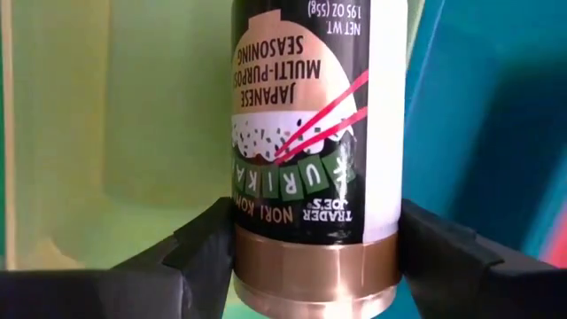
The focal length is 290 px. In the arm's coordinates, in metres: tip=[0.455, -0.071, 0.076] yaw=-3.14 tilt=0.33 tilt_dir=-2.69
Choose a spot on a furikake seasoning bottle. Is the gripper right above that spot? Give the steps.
Furikake seasoning bottle: pixel (315, 115)
Going straight down, the gripper lands at: (315, 210)
Offset right in the picture ≈ -0.011 m
Offset up in the picture ≈ 0.037 m
Picture right, in the arm's axes = (cos(yaw), sin(yaw)) = (cos(-3.14), sin(-3.14)) = (-1.000, -0.002)
Picture up, in the arm's axes = (-sin(yaw), cos(yaw)) = (0.002, -1.000)
Move = offset right × picture right + offset up × picture up = -0.011 × (-1.000, -0.002) + 0.037 × (0.002, -1.000) = (0.011, -0.037) m
Goal = tip + move = (0.455, -0.071) + (0.011, -0.037) = (0.466, -0.108) m
Distance to move = √(0.011² + (-0.037)²) = 0.039 m
Lined up (within 0.02 m)? 0.039 ≥ 0.02, so no
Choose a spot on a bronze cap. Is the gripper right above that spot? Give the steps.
Bronze cap: pixel (309, 271)
Going straight down, the gripper lands at: (315, 210)
Offset right in the picture ≈ -0.014 m
Offset up in the picture ≈ -0.005 m
Picture right, in the arm's axes = (cos(yaw), sin(yaw)) = (cos(-3.14), sin(-3.14)) = (-1.000, -0.002)
Picture up, in the arm's axes = (-sin(yaw), cos(yaw)) = (0.002, -1.000)
Move = offset right × picture right + offset up × picture up = -0.014 × (-1.000, -0.002) + (-0.005) × (0.002, -1.000) = (0.014, 0.005) m
Goal = tip + move = (0.455, -0.071) + (0.014, 0.005) = (0.469, -0.066) m
Distance to move = √(0.014² + 0.005²) = 0.015 m
Lined up (within 0.02 m)? 0.015 < 0.02, so yes
